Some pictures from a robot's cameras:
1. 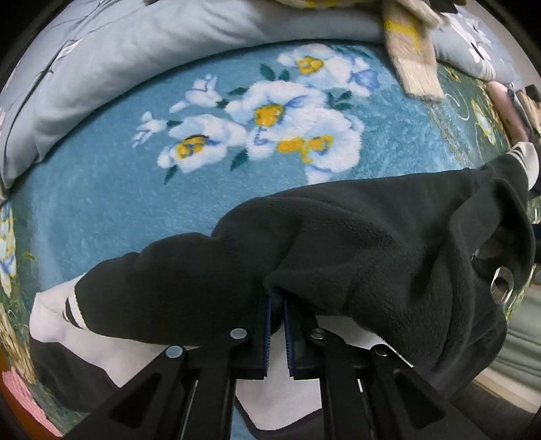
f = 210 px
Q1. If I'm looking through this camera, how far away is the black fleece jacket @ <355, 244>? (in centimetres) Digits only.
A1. 10.5

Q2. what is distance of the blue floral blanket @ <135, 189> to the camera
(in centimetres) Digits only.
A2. 12.3

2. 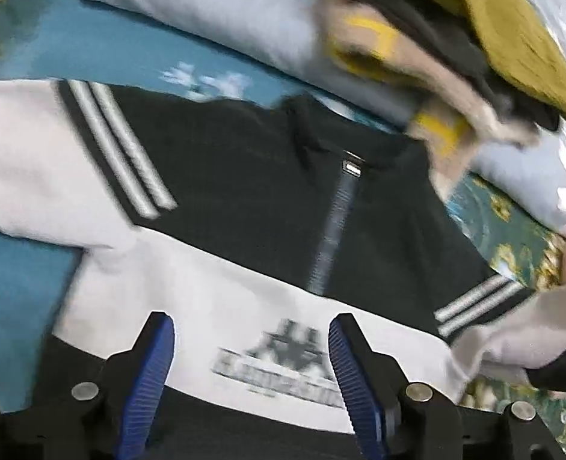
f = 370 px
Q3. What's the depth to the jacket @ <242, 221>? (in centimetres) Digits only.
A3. 31.9

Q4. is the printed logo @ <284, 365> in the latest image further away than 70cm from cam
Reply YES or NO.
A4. NO

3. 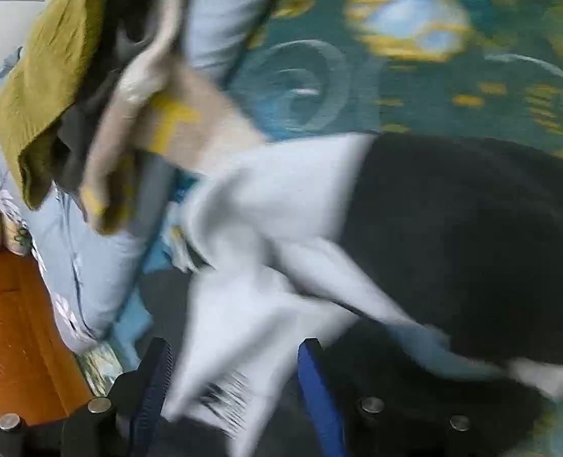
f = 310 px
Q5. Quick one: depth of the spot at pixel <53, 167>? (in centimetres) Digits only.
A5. 29.3

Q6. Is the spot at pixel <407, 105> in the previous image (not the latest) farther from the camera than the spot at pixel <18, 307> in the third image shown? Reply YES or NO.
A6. NO

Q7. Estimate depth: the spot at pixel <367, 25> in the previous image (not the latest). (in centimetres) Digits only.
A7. 32.2

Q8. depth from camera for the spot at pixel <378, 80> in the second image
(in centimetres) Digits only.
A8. 37.1

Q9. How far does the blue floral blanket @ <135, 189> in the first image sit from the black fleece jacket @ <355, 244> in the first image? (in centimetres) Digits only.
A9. 15.0

